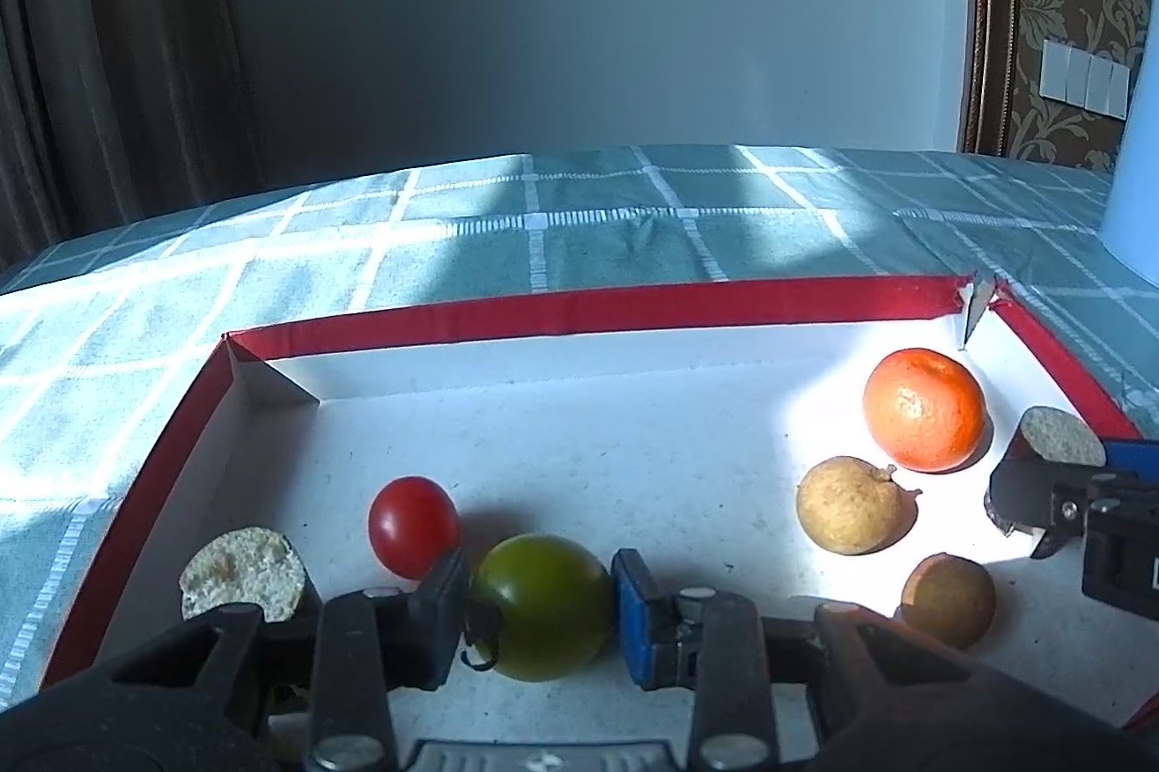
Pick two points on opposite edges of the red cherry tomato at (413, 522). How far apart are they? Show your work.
Actual size ~ 2.6 cm
Opposite edges: (375, 557), (447, 494)
Size in pixels = sqrt((447 - 375)**2 + (557 - 494)**2) = 96 px
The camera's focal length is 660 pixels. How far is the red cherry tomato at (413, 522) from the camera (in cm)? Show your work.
Depth = focal length * actual size / size in pixels = 660 * 2.6 / 96 = 17.9 cm
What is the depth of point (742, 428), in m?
0.221
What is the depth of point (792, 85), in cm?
88.4
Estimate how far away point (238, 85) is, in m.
1.024
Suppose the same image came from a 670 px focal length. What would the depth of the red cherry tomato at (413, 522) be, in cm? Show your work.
Depth = focal length * actual size / size in pixels = 670 * 2.6 / 96 = 18.1 cm
